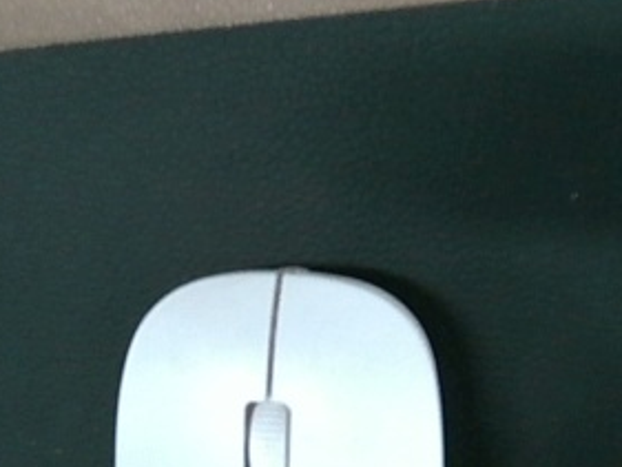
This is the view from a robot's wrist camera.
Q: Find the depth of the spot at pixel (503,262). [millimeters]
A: 144 millimeters
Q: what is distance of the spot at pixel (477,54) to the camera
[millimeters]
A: 139 millimeters
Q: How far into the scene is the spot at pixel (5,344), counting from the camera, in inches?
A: 6.7 inches
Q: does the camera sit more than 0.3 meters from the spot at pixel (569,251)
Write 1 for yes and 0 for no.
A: 0
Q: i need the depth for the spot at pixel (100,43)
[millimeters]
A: 155 millimeters
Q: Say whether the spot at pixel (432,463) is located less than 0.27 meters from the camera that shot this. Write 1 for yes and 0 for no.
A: 1
